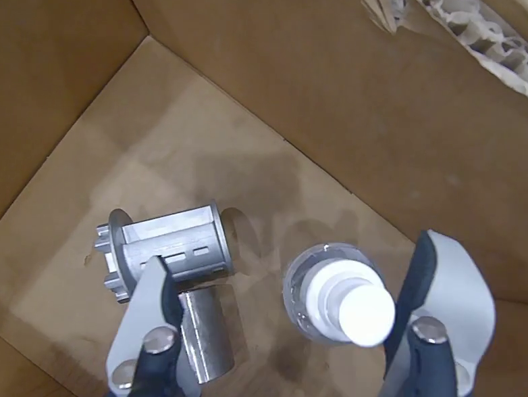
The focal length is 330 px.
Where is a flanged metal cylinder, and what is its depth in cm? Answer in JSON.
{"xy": [170, 247], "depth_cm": 17.0}
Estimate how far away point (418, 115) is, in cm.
11.0
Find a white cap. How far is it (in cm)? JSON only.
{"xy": [352, 304], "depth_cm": 8.6}
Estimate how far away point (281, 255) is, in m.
0.22
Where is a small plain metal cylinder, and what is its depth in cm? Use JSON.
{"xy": [207, 335], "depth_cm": 18.1}
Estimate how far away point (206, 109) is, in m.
0.22
